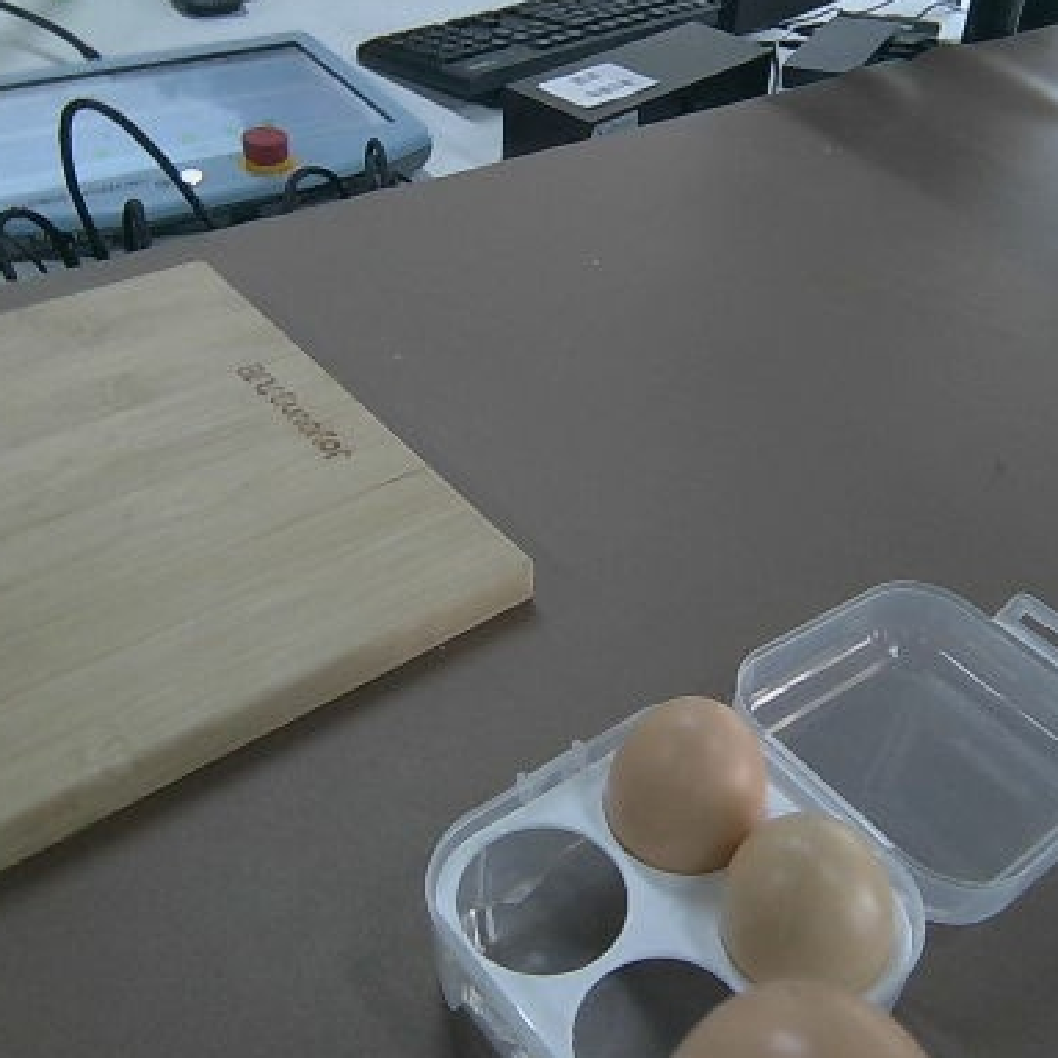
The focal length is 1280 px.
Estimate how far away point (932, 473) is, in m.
0.536
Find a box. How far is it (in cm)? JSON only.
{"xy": [697, 67], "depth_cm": 98.6}
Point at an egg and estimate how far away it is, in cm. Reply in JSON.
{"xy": [686, 794], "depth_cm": 32.6}
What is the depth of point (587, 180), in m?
0.717
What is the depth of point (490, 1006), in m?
0.298
